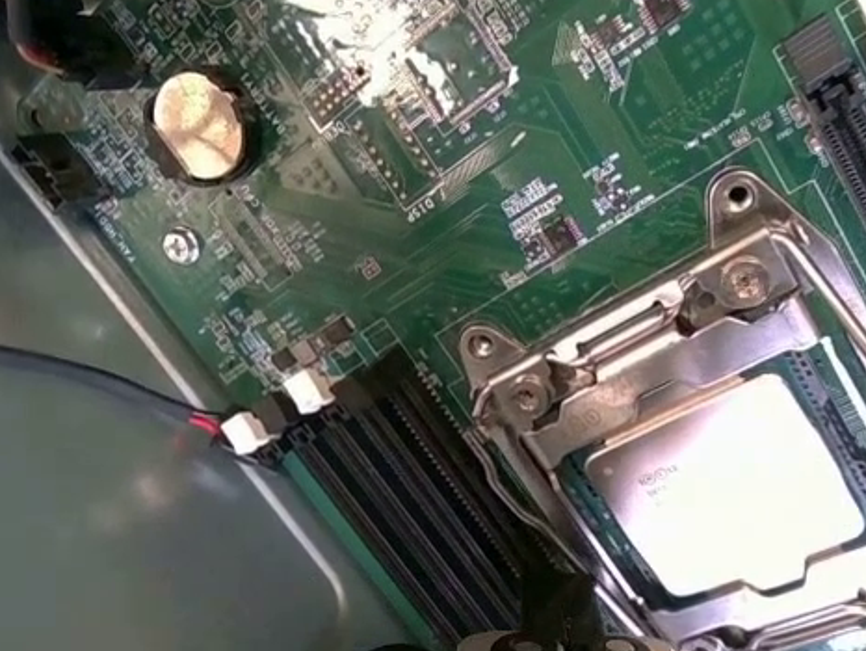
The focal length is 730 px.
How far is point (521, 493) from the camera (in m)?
0.162
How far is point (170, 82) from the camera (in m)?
0.140
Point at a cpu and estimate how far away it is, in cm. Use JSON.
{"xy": [755, 482], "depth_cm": 13.8}
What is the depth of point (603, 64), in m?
0.123
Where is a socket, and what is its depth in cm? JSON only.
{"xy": [725, 326], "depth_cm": 12.8}
